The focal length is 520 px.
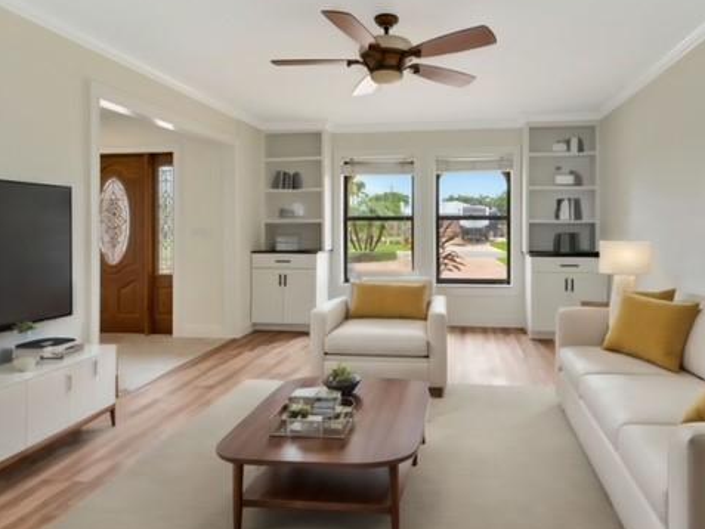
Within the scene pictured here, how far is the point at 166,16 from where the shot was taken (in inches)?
133

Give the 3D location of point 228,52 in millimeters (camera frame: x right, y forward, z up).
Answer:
(-917, 4015, 1589)

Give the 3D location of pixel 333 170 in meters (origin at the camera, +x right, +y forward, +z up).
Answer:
(-0.23, 6.76, 1.21)

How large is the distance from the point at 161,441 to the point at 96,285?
1336 millimetres

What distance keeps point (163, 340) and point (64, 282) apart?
2740 millimetres

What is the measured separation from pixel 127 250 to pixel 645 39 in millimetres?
5776

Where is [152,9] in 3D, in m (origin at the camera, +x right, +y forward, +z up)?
(-1.19, 3.28, 1.54)

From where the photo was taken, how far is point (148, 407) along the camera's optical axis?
3.79 metres

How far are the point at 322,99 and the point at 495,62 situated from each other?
6.38 feet

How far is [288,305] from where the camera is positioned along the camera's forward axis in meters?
6.39

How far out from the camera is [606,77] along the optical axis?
4404 mm

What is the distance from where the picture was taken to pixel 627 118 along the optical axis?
16.0ft

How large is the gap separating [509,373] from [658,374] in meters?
1.87

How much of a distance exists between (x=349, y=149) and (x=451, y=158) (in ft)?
4.29

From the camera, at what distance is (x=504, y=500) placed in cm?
229

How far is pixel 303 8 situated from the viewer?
10.4 ft

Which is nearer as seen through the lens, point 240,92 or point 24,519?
point 24,519

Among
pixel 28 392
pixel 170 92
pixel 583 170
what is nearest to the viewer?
pixel 28 392

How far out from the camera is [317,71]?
437 cm

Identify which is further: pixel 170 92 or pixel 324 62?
pixel 170 92

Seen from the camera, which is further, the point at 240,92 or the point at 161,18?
the point at 240,92

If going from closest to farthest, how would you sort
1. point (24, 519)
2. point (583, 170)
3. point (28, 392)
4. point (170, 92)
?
point (24, 519), point (28, 392), point (170, 92), point (583, 170)

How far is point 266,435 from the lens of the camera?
2213mm
